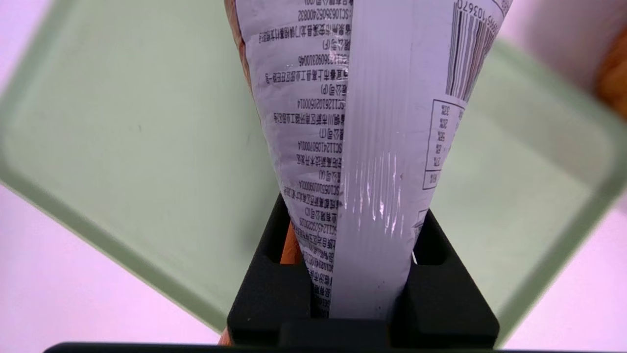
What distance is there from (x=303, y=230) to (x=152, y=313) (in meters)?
0.222

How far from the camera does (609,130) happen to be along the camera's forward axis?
0.202 meters

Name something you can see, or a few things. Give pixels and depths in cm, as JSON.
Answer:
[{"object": "green tray", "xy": [122, 122], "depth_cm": 22.7}, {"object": "white label panel", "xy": [363, 122], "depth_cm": 6.2}]

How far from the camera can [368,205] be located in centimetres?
6.6

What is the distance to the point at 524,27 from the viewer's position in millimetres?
207

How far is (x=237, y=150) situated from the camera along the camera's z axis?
22.3cm

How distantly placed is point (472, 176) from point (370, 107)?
0.180 meters

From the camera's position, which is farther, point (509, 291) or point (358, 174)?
point (509, 291)

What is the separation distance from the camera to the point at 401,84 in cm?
6.1

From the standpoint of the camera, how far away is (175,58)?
0.221 m

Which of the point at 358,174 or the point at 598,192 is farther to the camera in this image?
the point at 598,192

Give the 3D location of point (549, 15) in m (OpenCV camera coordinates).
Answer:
(0.152, -0.107, 0.206)

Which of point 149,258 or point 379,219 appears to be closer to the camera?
point 379,219

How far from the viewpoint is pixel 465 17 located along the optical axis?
0.202 feet

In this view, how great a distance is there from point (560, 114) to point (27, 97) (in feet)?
1.218

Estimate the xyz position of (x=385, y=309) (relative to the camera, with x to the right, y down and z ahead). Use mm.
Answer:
(16, 31, 74)

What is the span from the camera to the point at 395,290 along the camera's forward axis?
0.073 metres

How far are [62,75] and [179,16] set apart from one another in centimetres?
9.6
